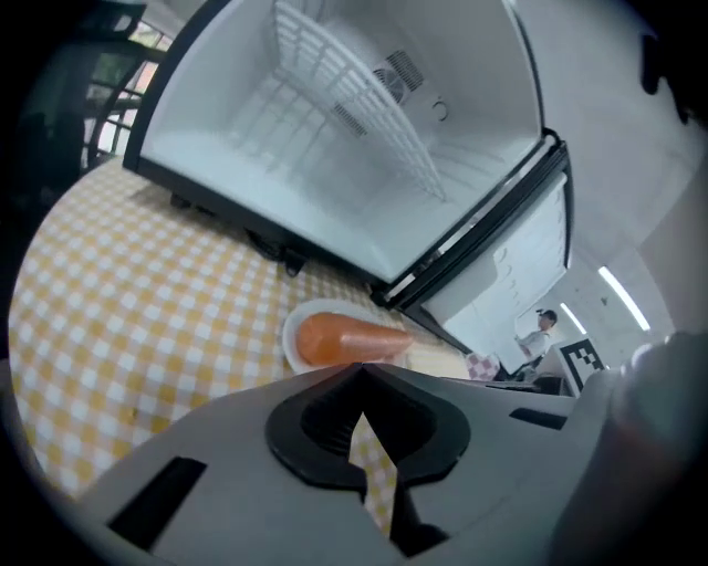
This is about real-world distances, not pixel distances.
Q1. How far off is the spot at (236, 271) from the spot at (428, 229)? Answer in a sentence.
A1. The spot at (428, 229) and the spot at (236, 271) sit about 29.1 cm from each other.

Q2. Taking 10 cm as the threshold, is the spot at (428, 229) beyond it from the camera?
A2. Yes

Q3. What depth would a depth sensor at the camera report for the spot at (294, 371)? Answer in a sentence.
A3. The camera's distance to the spot at (294, 371) comes out to 13.3 cm.

Q4. in the picture how much farther away the spot at (236, 271) is than the spot at (225, 320)
Answer in a sentence.
A4. Compared with the spot at (225, 320), the spot at (236, 271) is farther from the lens by 3.5 cm.

Q5. quick check: the spot at (389, 373) or the spot at (259, 326) closer to cam? Answer in a sentence.
A5. Depth-wise, of the spot at (389, 373) and the spot at (259, 326), the nearer is the spot at (389, 373).

Q6. What depth would a depth sensor at the camera report for the spot at (343, 197)? Answer in a sentence.
A6. The estimated depth of the spot at (343, 197) from the camera is 36.3 cm.

Q7. how far away is the spot at (225, 320) from the spot at (343, 197)
Answer in a sentence.
A7. Between the spot at (343, 197) and the spot at (225, 320), the distance is 34.6 cm.

